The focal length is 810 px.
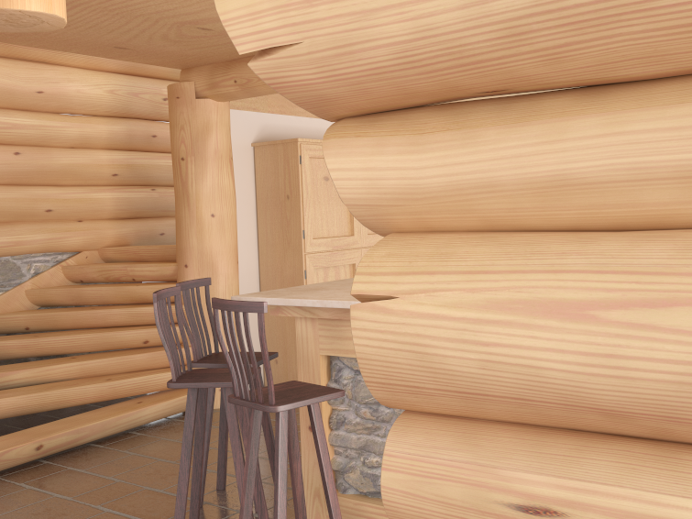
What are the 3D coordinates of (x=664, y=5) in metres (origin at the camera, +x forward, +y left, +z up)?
(1.52, -0.61, 0.48)

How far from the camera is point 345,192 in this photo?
2132mm

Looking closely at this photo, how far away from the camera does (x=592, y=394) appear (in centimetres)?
165

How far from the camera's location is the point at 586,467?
1733mm

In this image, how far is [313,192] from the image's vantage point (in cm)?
779

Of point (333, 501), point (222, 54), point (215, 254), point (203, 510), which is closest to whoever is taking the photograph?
point (333, 501)

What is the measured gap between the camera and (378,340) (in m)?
1.96

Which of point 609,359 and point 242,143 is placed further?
point 242,143

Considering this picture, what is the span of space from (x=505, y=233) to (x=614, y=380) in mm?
466

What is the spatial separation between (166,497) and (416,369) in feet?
11.8

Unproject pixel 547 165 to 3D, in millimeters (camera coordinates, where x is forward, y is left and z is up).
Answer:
(1779, -446, 208)

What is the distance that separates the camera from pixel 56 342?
6907 mm

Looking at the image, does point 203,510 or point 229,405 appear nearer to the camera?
point 229,405

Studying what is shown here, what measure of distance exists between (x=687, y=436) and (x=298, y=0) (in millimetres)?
1336

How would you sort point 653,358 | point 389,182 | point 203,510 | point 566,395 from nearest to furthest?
point 653,358 < point 566,395 < point 389,182 < point 203,510

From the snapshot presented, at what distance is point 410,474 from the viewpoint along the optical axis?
197 cm

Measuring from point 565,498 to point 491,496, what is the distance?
18 centimetres

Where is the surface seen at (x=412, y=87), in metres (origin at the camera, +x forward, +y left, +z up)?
(1.95, -0.16, 0.42)

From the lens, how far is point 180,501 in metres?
4.29

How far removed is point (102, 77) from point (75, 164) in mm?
918

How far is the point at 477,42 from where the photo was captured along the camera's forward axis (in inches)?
69.4

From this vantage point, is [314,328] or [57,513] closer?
[314,328]

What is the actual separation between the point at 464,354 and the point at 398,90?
66 cm
